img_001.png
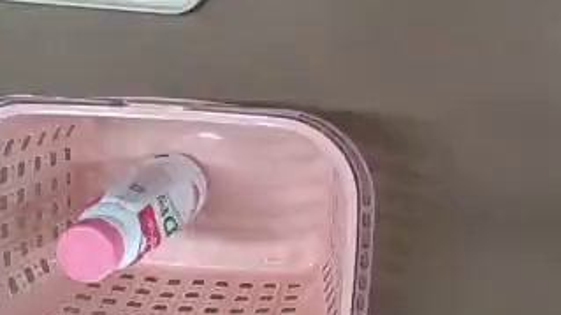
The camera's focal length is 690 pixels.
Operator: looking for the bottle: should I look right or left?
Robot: left
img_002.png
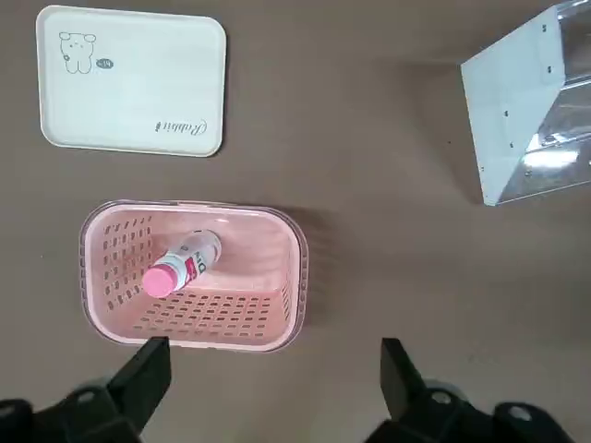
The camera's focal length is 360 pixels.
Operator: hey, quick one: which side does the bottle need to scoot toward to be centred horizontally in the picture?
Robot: right
